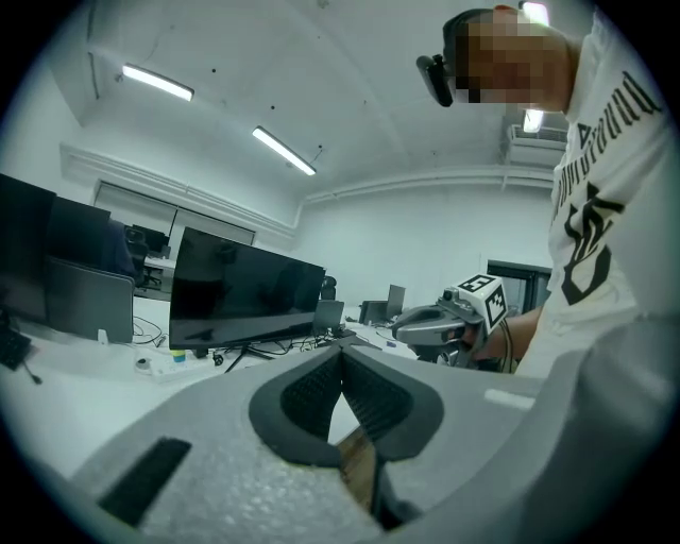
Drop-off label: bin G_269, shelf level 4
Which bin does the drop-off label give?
The label gives bin G_269.
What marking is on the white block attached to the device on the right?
It has a black and white square marker pattern, like a printed tag.
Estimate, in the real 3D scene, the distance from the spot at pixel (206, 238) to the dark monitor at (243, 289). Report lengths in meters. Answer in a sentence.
They're about 0.21 meters apart.
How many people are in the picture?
There is one person in the picture.
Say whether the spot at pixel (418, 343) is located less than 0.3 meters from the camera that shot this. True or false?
true
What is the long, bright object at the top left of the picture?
A ceiling light.
